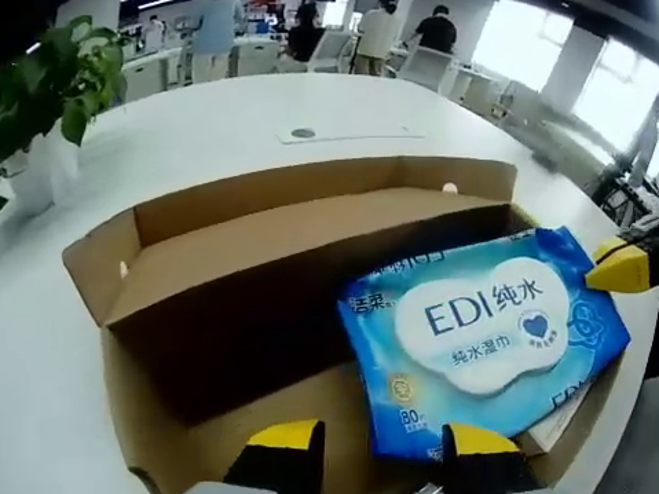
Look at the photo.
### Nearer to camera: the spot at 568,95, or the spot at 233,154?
The spot at 233,154.

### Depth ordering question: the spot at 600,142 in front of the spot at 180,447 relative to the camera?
No.

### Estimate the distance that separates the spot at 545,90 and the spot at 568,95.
15.3 in.

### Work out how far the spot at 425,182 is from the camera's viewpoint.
12.0 in.

